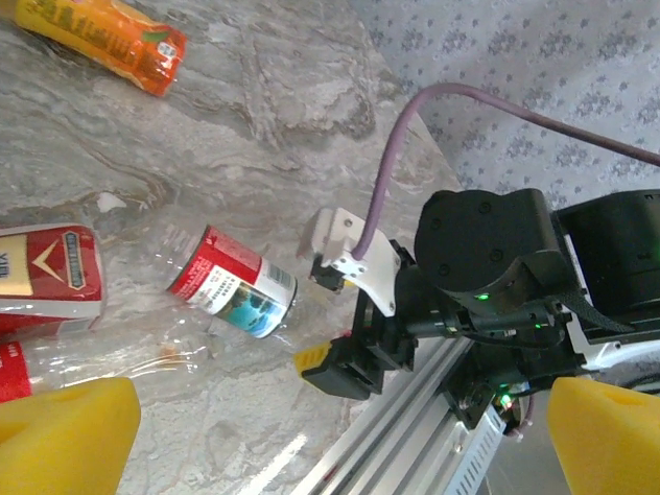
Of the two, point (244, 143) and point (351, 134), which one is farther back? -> point (351, 134)
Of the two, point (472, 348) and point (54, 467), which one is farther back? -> point (472, 348)
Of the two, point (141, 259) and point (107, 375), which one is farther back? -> point (141, 259)
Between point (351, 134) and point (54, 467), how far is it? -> 57.5 cm
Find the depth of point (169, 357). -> 32.8 cm
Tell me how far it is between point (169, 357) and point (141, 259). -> 8.5 cm
